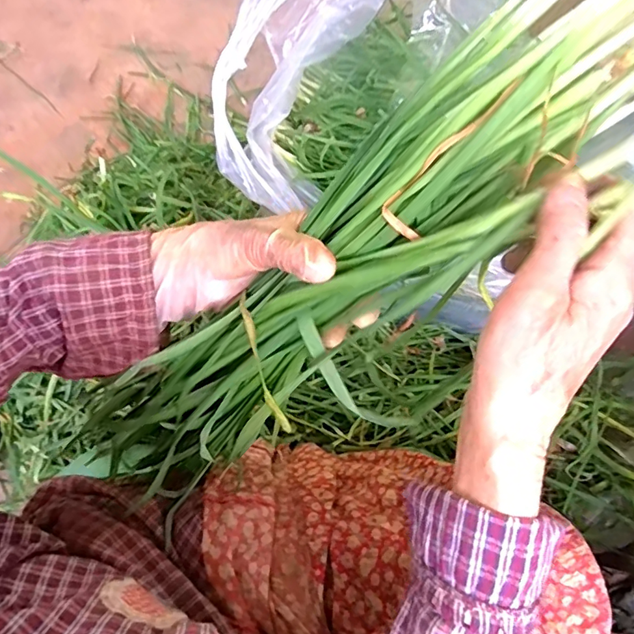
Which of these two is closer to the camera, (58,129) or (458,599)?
(458,599)

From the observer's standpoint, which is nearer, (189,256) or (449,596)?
(449,596)

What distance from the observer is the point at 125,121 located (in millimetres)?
1060

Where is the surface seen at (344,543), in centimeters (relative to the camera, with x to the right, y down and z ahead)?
(2.2, 17.5, 35.9)

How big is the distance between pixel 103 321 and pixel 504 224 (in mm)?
246

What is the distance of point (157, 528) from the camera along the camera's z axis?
0.382 m

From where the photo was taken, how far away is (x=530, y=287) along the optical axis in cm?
20.5

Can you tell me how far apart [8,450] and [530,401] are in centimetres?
79.3

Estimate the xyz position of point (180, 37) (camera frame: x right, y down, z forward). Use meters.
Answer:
(-0.321, -0.652, 1.203)

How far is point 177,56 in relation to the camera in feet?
3.838

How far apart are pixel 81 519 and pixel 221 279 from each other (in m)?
0.215

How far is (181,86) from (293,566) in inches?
42.12

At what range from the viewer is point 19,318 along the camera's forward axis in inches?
12.00

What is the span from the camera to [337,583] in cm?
34.3

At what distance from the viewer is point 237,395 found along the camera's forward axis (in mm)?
338

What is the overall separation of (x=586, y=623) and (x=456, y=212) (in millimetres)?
301

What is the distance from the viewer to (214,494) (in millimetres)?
403

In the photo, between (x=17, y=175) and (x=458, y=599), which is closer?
(x=458, y=599)

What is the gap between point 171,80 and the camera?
3.653ft

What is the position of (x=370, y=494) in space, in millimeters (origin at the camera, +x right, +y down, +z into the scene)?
(48, 161, 423)

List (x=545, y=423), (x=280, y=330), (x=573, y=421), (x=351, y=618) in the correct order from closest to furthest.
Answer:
(x=545, y=423) < (x=280, y=330) < (x=351, y=618) < (x=573, y=421)

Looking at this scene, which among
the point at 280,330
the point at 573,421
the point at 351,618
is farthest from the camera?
the point at 573,421

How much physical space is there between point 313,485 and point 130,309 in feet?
0.740
